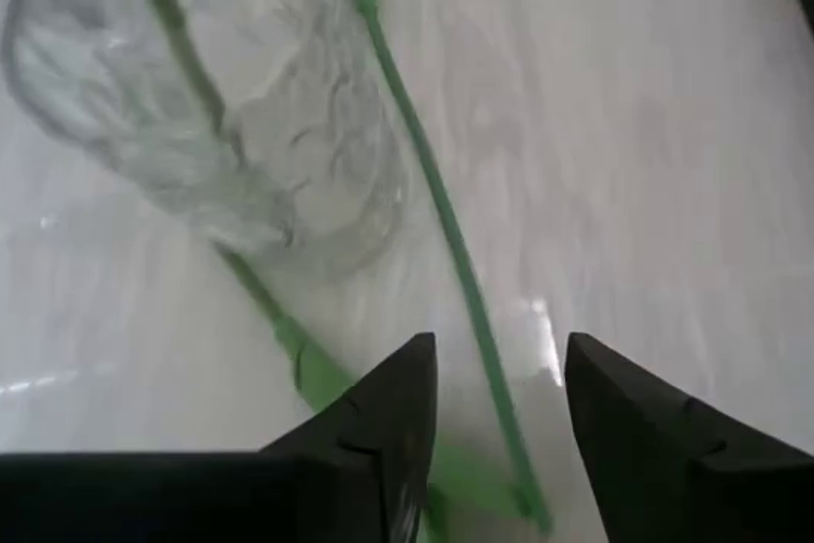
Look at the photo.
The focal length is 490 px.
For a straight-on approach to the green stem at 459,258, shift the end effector 10 millimeters to the left and 5 millimeters up.
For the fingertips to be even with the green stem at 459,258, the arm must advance 54 millimeters.
